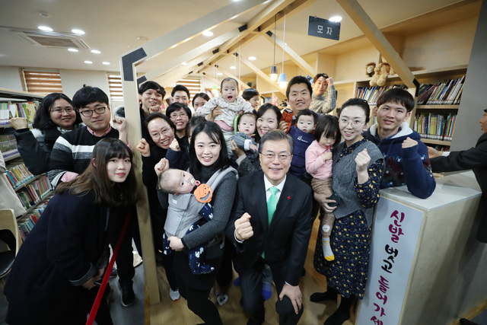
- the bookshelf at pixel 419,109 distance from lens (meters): 2.94
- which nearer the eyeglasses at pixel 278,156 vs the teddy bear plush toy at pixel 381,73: eyeglasses
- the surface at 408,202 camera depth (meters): 1.27
